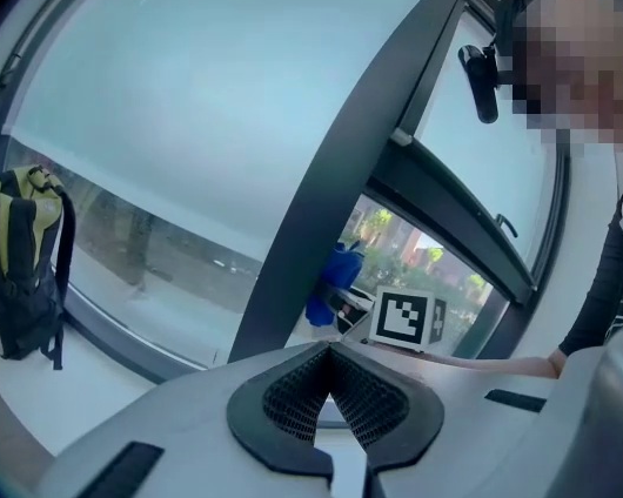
Give the depth of point column 273, row 322 relative to the camera. Answer in a sentence.
The camera sees point column 273, row 322 at a depth of 0.256 meters.
Estimate the camera's range to point column 399, row 175. Answer in a sentence.
The depth of point column 399, row 175 is 0.281 meters.
How far is point column 228, row 297 from me, looking through this camera? Answer in a sentence.
The range from the camera to point column 228, row 297 is 0.370 meters.
Compute the norm of the vector from point column 183, row 275 to point column 399, row 175. Answer in a sentence.
The segment joining point column 183, row 275 and point column 399, row 175 has a length of 0.481 meters.
Identify whichever of point column 183, row 275 and point column 467, row 355 lies farther from the camera. Answer in a sentence.
Seen from the camera, of point column 183, row 275 and point column 467, row 355 the further one is point column 467, row 355.
How far into the scene is point column 187, row 183, counting from the camera? Answer in a sentence.
The z-distance from the camera to point column 187, row 183 is 0.299 meters.
